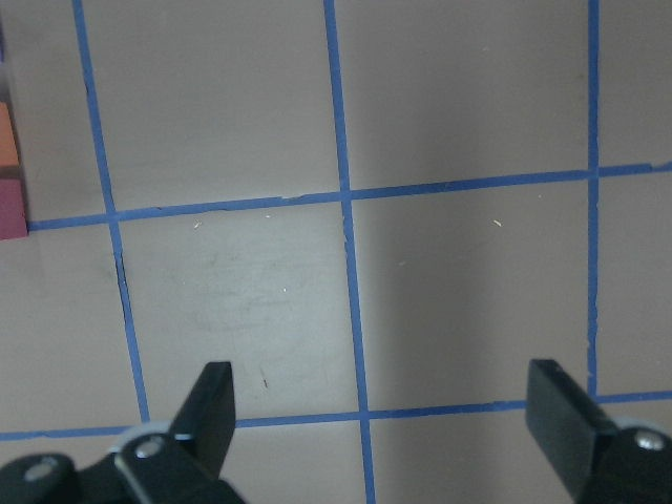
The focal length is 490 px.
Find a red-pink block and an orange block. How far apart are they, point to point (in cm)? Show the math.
Red-pink block: pixel (13, 210), depth ≈ 49.7 cm
Orange block: pixel (7, 146), depth ≈ 49.2 cm
Difference across the image ≈ 6.4 cm
Depth difference = 49.7 - 49.2 = 0.5 cm
Distance = sqrt(difference across the image^2 + depth difference^2) = sqrt(6.4^2 + 0.5^2) = 6.4 cm
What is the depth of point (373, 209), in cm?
49.3
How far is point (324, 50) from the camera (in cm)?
46.7
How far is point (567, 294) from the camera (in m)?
0.500
